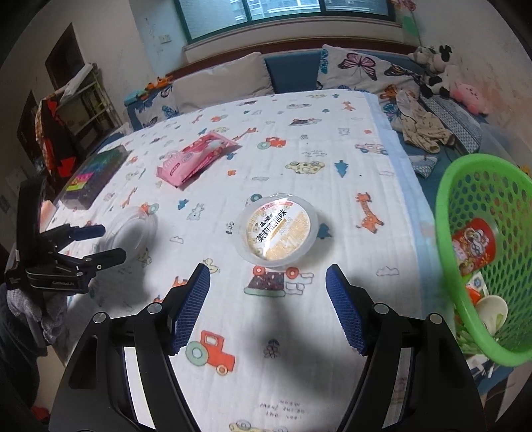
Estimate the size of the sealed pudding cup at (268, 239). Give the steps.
True size: about 6.8 cm
Edge pixels: (252, 263), (299, 197)
Size in the image = sqrt((299 - 252)^2 + (263 - 197)^2) = 81 px
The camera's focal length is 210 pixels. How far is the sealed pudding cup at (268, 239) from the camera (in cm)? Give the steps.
Distance from the camera = focal length * true size / size in the image = 210 * 6.8 / 81 = 17.6 cm
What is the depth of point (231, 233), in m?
0.210
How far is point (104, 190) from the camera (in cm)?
37.8
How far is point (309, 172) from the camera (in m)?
0.246
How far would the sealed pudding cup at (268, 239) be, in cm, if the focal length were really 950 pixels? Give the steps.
Distance from the camera = focal length * true size / size in the image = 950 * 6.8 / 81 = 79.8 cm
